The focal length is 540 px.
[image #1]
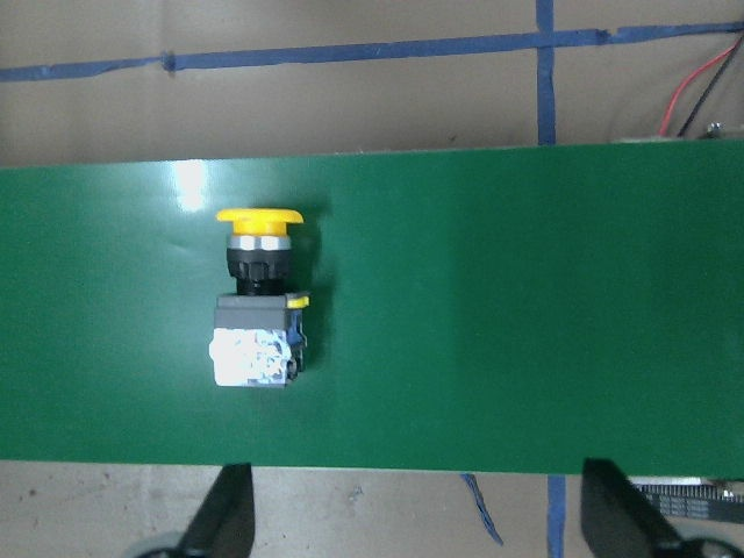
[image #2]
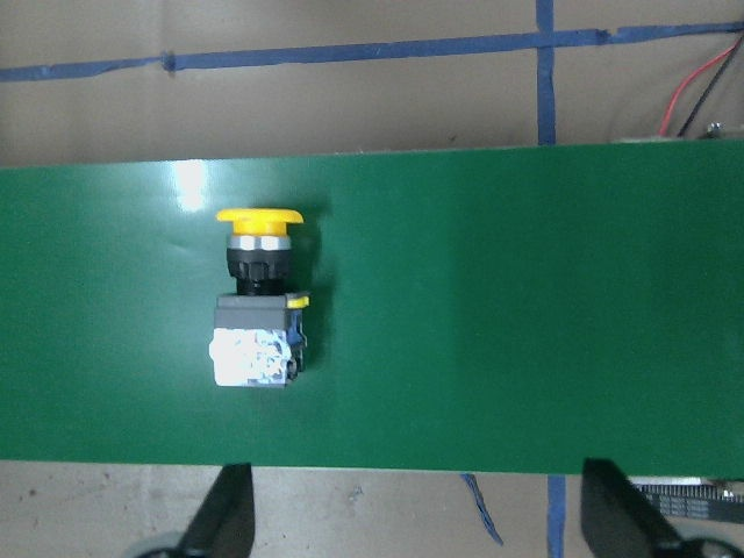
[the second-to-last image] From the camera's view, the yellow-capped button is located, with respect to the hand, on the left.
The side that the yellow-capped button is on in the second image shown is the left.
